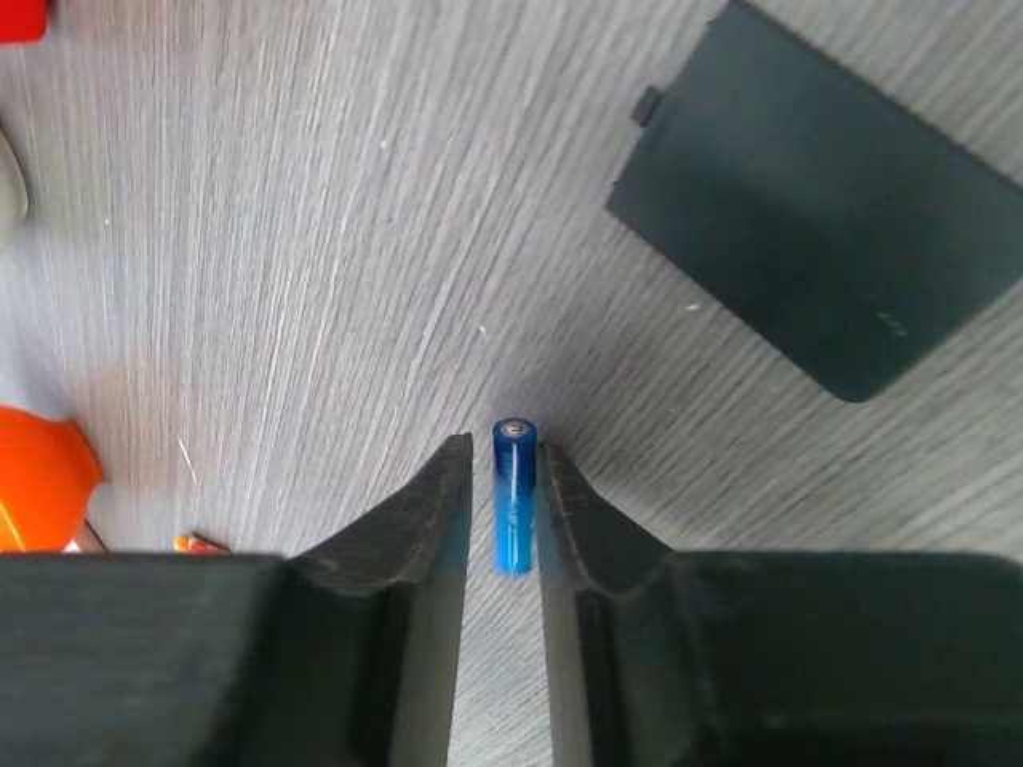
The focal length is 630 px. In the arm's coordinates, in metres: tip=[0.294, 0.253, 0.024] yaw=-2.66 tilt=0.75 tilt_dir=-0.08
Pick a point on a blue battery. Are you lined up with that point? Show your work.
Blue battery: pixel (513, 432)
Going straight down, the gripper lands at: (502, 458)
Offset right in the image ≈ 0.003 m
Offset up in the image ≈ 0.008 m
Image right, in the arm's axes = (cos(yaw), sin(yaw)) = (cos(-2.66), sin(-2.66)) = (-0.886, -0.463)
Image up, in the arm's axes = (-sin(yaw), cos(yaw)) = (0.463, -0.886)
Move = offset right × image right + offset up × image up = 0.003 × (-0.886, -0.463) + 0.008 × (0.463, -0.886) = (0.001, -0.008) m
Target = tip + move = (0.294, 0.253) + (0.001, -0.008) = (0.295, 0.245) m
Distance to move = √(0.001² + (-0.008)²) = 0.008 m
Lined up (within 0.02 m)? 0.008 < 0.02, so yes
